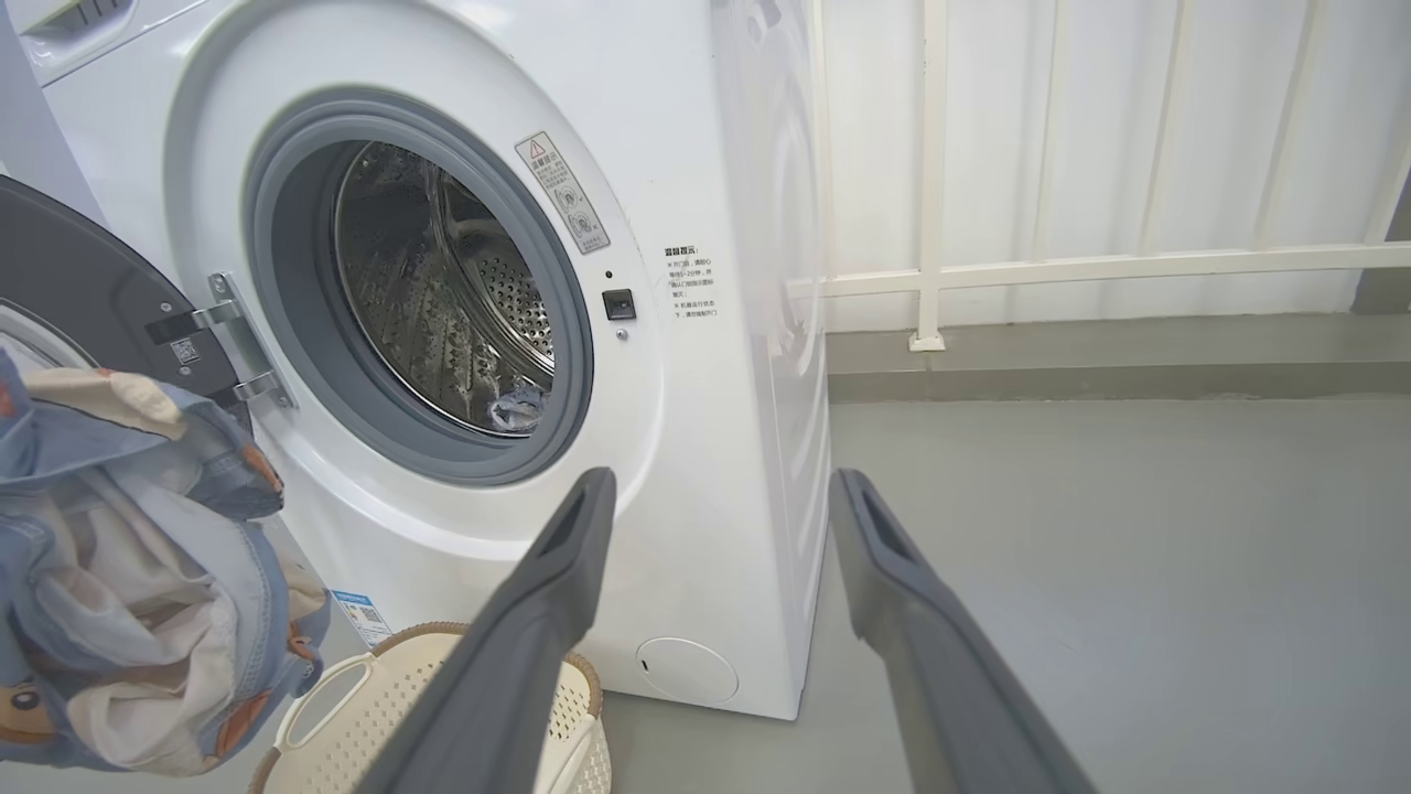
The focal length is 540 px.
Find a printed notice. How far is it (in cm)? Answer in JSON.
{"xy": [536, 150], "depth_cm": 35.4}
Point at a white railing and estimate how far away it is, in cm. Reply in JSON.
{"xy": [1149, 263], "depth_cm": 97.5}
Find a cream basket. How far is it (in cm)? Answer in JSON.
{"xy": [315, 764], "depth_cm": 49.5}
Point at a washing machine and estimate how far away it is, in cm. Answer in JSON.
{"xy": [458, 246], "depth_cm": 81.2}
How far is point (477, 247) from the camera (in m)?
0.797
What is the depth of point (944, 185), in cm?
103.7
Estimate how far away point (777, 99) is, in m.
0.432
